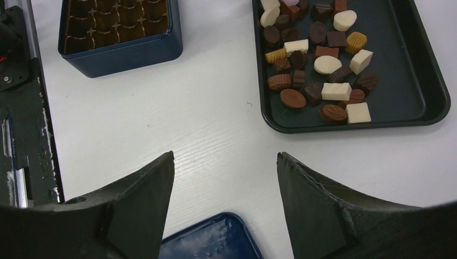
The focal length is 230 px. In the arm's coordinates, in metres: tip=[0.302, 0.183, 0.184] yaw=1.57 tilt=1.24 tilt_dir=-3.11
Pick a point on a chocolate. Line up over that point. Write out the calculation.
Chocolate: at (318, 59)
Going straight down, the gripper lands at: (239, 187)
Offset right in the picture ~ 0.121 m
Offset up in the picture ~ 0.178 m
Picture right, in the arm's axes = (cos(yaw), sin(yaw)) = (cos(1.57), sin(1.57)) = (0.001, 1.000)
Picture up, in the arm's axes = (-sin(yaw), cos(yaw)) = (-1.000, 0.001)
Move = offset right * picture right + offset up * picture up = 0.121 * (0.001, 1.000) + 0.178 * (-1.000, 0.001) = (-0.178, 0.121) m
Goal = tip + move = (0.302, 0.183) + (-0.178, 0.121) = (0.124, 0.304) m
Distance to move = sqrt((-0.178)**2 + 0.121**2) = 0.215 m
Already lined up (within 0.02 m)? 0.215 >= 0.02, so no
